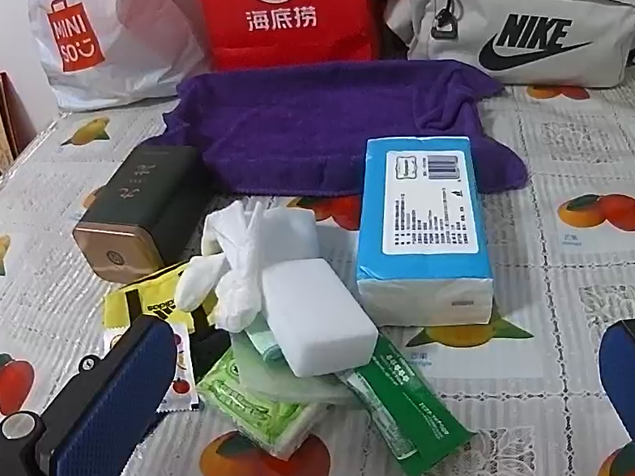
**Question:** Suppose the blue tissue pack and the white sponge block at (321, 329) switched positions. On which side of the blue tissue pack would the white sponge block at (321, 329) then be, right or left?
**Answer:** right

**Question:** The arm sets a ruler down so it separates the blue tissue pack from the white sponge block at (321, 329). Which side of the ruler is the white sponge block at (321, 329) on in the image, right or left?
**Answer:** left

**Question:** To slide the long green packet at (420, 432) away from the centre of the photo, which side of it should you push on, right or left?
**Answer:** left

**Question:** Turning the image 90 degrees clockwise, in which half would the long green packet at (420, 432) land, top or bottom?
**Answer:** bottom

